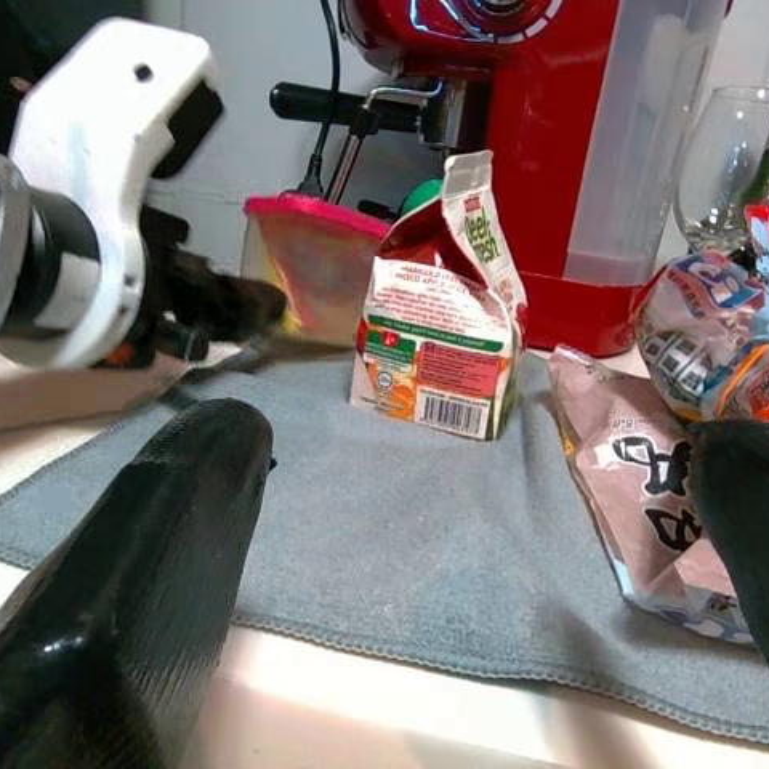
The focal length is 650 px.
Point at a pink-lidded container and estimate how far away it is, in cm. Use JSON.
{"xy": [310, 247], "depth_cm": 31.5}
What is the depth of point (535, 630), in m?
0.158
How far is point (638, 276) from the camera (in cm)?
46.6
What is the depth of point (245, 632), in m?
0.149
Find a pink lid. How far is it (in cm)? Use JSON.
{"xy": [289, 201], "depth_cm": 30.0}
